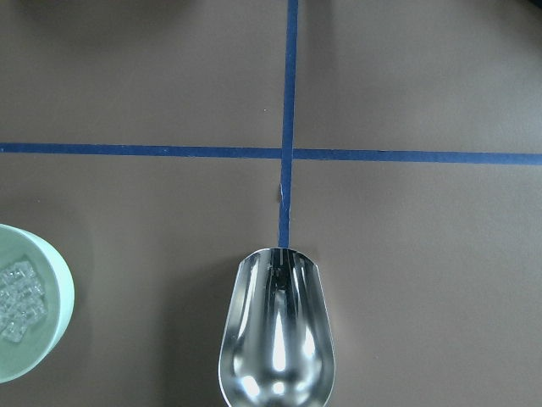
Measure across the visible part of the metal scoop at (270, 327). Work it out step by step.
Physical span ~ 9.2 cm
Opposite edges: (225, 327), (329, 327)
Span in the image = 329 - 225 = 104 px
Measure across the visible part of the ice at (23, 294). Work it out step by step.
Physical span ~ 7.3 cm
Opposite edges: (23, 260), (23, 336)
Span in the image = 336 - 260 = 76 px
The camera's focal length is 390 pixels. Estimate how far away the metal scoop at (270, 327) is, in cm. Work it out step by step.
Distance from the camera = focal length * physical span / span in the image = 390 * 9.2 / 104 = 34.5 cm
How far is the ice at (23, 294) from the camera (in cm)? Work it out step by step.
Distance from the camera = focal length * physical span / span in the image = 390 * 7.3 / 76 = 37.5 cm
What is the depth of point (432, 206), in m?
0.363
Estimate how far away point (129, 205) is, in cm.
38.5
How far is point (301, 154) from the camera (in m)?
0.374
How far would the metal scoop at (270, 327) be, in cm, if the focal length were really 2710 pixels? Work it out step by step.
Distance from the camera = focal length * physical span / span in the image = 2710 * 9.2 / 104 = 239.7 cm
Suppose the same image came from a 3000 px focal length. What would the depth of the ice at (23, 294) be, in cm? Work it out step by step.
Distance from the camera = focal length * physical span / span in the image = 3000 * 7.3 / 76 = 288.2 cm
